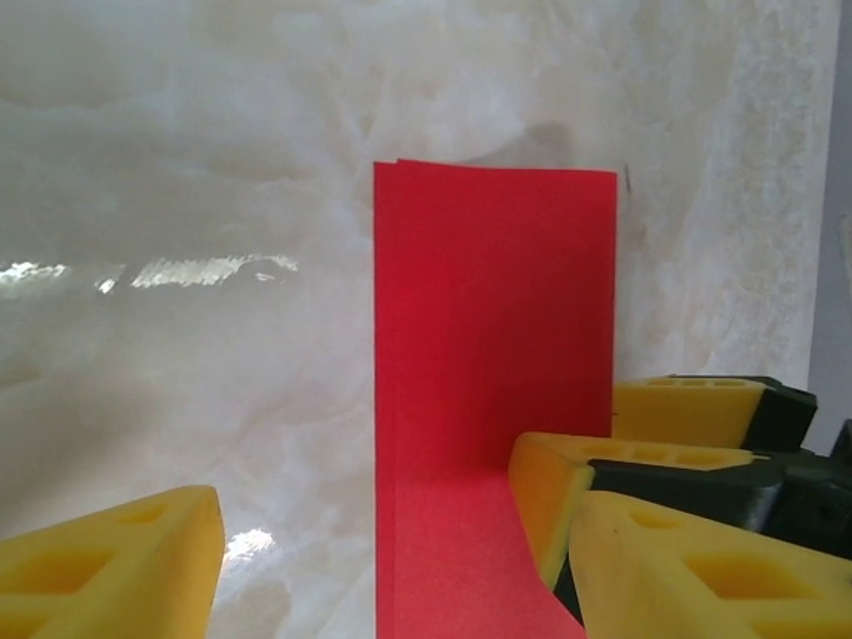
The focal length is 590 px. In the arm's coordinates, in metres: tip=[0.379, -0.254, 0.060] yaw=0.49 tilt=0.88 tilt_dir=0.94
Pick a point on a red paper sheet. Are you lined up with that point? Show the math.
Red paper sheet: at (497, 258)
Going straight down, the gripper lands at: (243, 447)
Gap right in the image ≈ 0.077 m
Gap up in the image ≈ 0.038 m
Image right, in the arm's axes = (cos(yaw), sin(yaw)) = (cos(0.49), sin(0.49)) = (0.882, 0.471)
Image up, in the arm's axes = (-sin(yaw), cos(yaw)) = (-0.471, 0.882)
Move = gap right · image right + gap up · image up = 0.077 · (0.882, 0.471) + 0.038 · (-0.471, 0.882) = (0.050, 0.070) m
Target = tip + move = (0.379, -0.254) + (0.050, 0.070) = (0.429, -0.184) m
Length of the move = √(0.050² + 0.070²) = 0.086 m
Lined up (within 0.02 m)? 0.086 ≥ 0.02, so no
